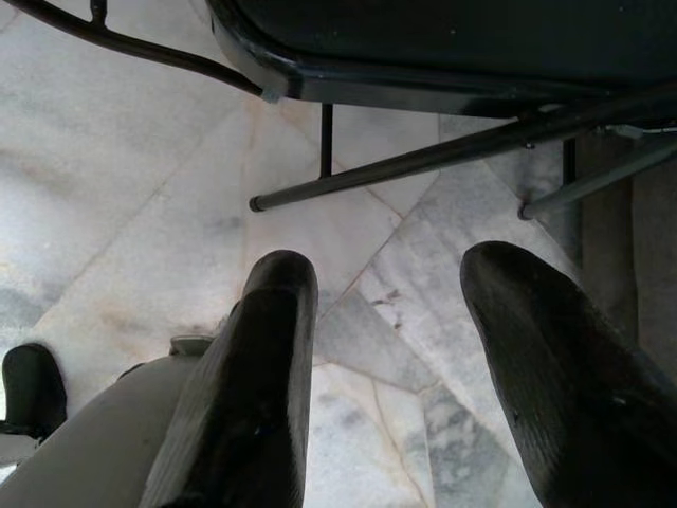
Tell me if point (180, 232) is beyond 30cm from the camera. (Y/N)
Y

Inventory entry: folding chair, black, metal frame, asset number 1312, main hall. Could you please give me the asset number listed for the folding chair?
The asset number listed for the folding chair is 1312.

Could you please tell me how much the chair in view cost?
I can't tell what the chair cost from this photo.

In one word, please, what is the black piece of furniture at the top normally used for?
Sitting

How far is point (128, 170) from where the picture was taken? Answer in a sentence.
As far as I can tell, point (128, 170) is 63.2cm from the camera.

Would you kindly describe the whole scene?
The view looks down at a pale, marble-like floor with grey and brownish veins. Two dark gripper fingers reach in from the bottom, and part of a black chair with thin metal legs is at the top. A light-coloured shape and a small dark object are at the lower left.

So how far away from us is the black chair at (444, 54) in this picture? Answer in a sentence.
From the viewpoint of this photo, the black chair at (444, 54) is 26.2cm away.

